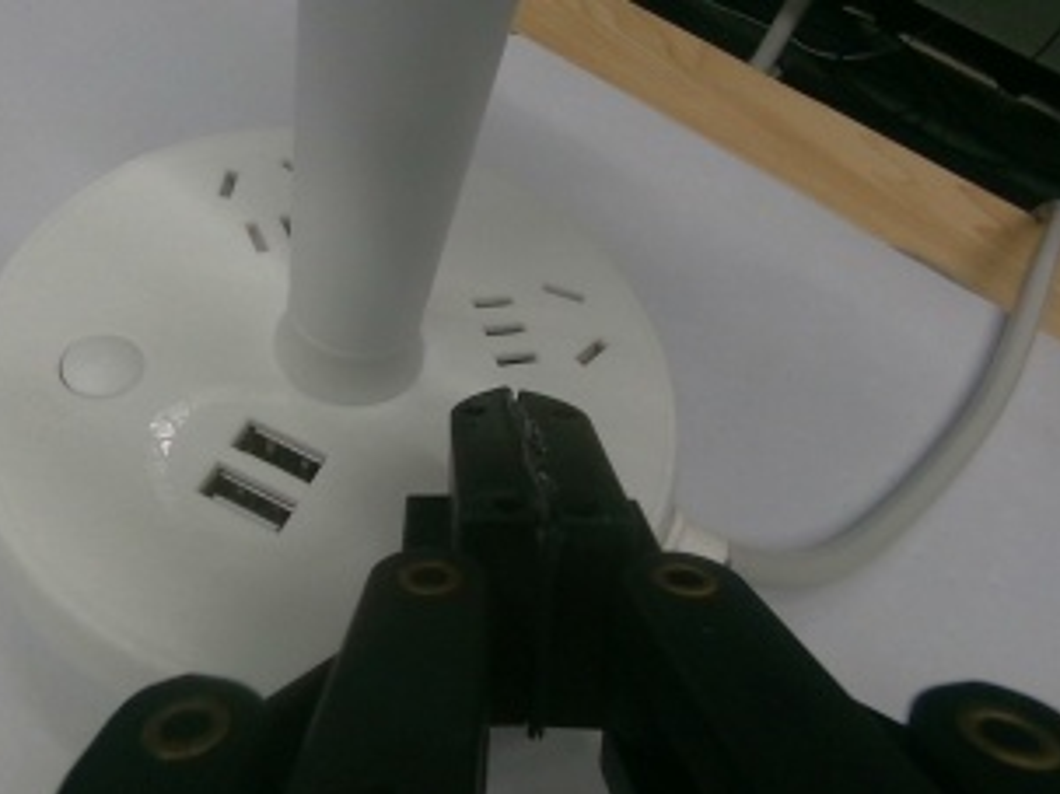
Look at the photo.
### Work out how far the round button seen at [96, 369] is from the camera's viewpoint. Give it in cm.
11.4

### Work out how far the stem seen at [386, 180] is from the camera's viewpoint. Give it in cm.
8.8

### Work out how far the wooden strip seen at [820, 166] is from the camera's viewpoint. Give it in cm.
27.6

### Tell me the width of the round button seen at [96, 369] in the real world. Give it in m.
0.012

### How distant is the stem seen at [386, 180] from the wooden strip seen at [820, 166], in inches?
9.7

